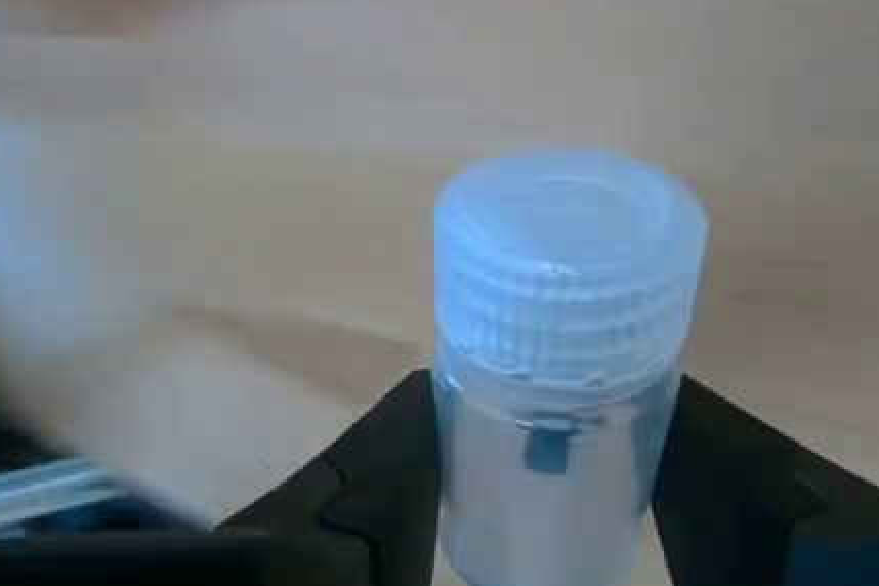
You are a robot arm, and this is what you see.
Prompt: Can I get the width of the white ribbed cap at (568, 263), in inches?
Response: Something like 1.2 in.

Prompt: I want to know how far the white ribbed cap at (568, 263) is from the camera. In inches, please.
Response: I'd say 2.8 in.

